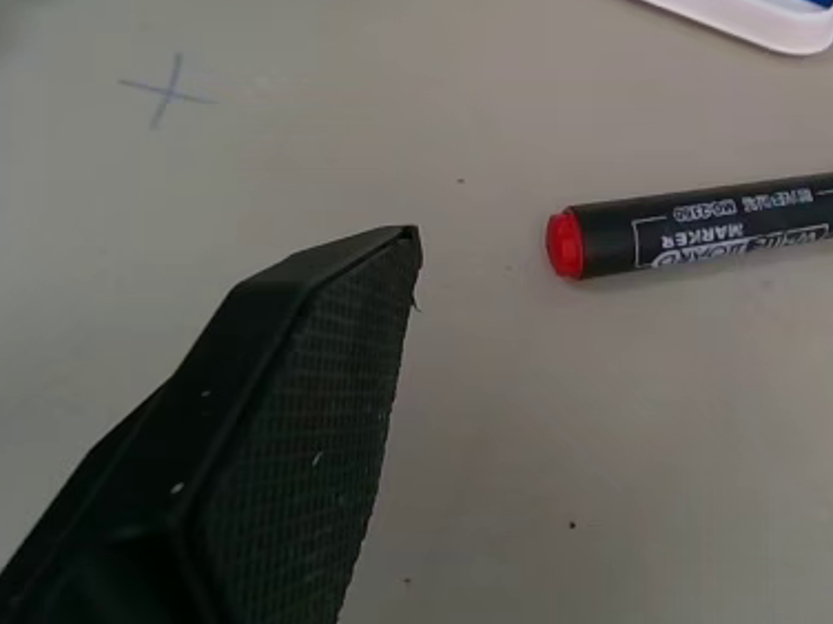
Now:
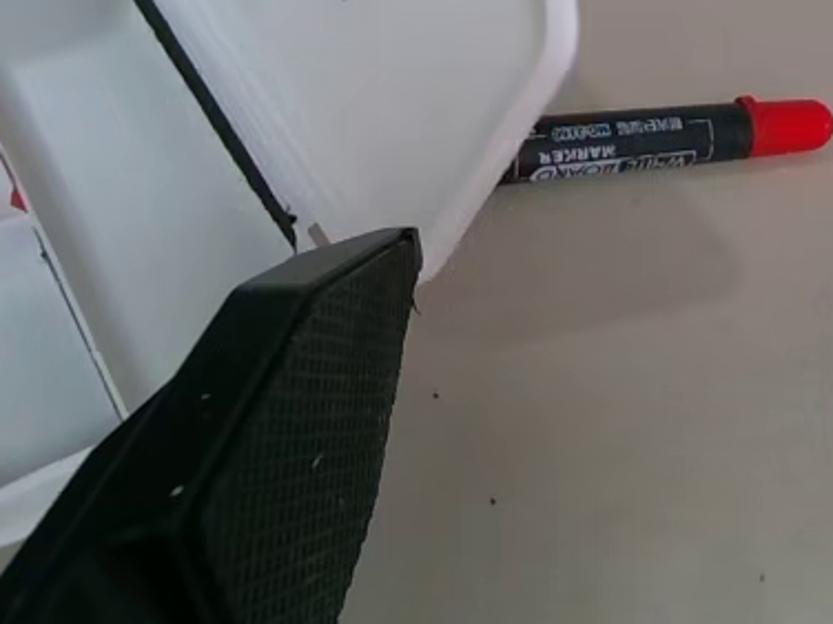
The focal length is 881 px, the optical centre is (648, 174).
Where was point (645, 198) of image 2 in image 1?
[773, 279]
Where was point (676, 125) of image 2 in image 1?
[806, 197]
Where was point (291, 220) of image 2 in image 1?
hidden
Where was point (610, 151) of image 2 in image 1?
[737, 230]
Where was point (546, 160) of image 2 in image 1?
[668, 244]
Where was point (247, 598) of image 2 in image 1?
on the gripper
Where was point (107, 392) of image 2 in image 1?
hidden
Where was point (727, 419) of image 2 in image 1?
out of view
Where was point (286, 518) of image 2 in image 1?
on the gripper
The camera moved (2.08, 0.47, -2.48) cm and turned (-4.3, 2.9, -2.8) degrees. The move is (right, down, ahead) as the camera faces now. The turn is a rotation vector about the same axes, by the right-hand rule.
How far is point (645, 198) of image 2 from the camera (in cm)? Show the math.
Same point in image 1: (773, 279)
Lens distortion: small
Corrected for the turn = (773, 279) rotated by (4.3, -2.9, 2.8) degrees = (724, 217)
Disparity in x = 724 - 645 = 79 px
Pixels from centre = 724 - 648 = 76 px
Depth = (focal length × move right - pixels from centre × move ahead) / disparity = (881 × 2.08 - 76 × (-2.48)) / 79 = (1832.48 - (-188.48)) / 79 = 2020.96 / 79 = 25.6 cm
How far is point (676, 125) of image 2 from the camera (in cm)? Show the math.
Same point in image 1: (806, 197)
Lens distortion: small
Corrected for the turn = (806, 197) rotated by (4.3, -2.9, 2.8) degrees = (761, 137)
Disparity in x = 761 - 676 = 85 px
Pixels from centre = 761 - 648 = 113 px
Depth = (focal length × move right - pixels from centre × move ahead) / disparity = (881 × 2.08 - 113 × (-2.48)) / 85 = (1832.48 - (-280.24)) / 85 = 2112.72 / 85 = 24.9 cm
